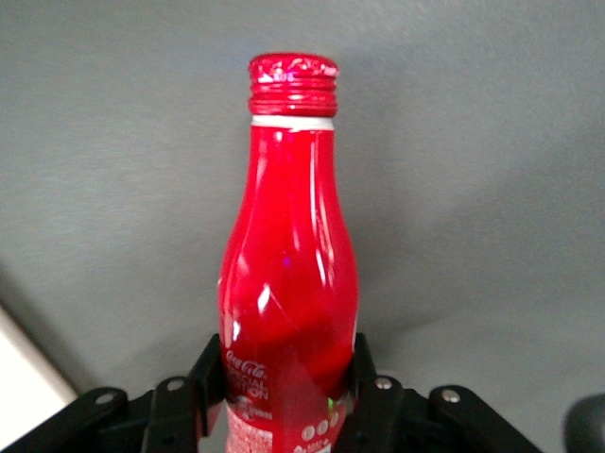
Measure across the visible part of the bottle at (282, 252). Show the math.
Real span ≈ 4.2 cm
Edges: (225, 252), (353, 252)
Apparent span = 353 - 225 = 128 px
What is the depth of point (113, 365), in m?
0.18
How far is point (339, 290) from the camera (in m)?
0.12
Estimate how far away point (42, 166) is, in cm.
15.7
